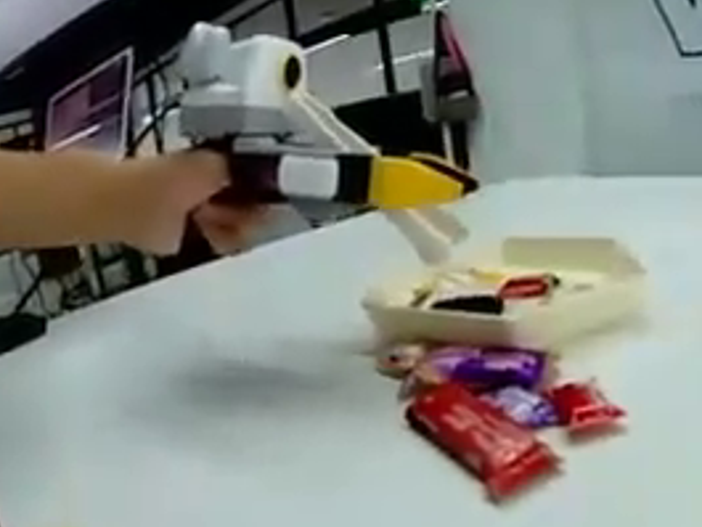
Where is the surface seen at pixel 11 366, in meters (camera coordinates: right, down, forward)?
(-0.361, 0.101, 0.502)

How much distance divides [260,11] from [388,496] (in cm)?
484.7

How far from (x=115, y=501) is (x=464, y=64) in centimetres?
278.9

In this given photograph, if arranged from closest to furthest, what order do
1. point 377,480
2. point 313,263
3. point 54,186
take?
point 377,480, point 54,186, point 313,263

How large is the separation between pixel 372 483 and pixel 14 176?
0.906 ft

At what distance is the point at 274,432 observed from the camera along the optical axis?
0.949 ft

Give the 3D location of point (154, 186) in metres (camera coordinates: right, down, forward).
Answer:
(-0.124, -0.049, 0.334)

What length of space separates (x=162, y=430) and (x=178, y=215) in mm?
134

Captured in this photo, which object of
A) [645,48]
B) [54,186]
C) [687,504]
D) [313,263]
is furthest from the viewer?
[645,48]

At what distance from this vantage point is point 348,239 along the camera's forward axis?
0.841 meters

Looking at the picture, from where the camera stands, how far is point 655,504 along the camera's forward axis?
17.1 cm

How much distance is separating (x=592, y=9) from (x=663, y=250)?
7.782 ft

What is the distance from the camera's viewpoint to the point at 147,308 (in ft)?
2.094

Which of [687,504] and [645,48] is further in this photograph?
[645,48]

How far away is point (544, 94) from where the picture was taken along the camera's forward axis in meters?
2.533

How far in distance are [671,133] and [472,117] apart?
3.297ft

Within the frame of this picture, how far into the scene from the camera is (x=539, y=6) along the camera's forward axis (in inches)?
95.21

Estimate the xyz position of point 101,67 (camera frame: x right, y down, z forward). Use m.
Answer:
(-0.451, -0.353, 0.883)

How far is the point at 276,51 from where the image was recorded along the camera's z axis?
32.9cm

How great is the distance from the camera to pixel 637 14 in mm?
2219

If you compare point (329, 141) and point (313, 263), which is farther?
point (313, 263)

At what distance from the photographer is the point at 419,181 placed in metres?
0.288
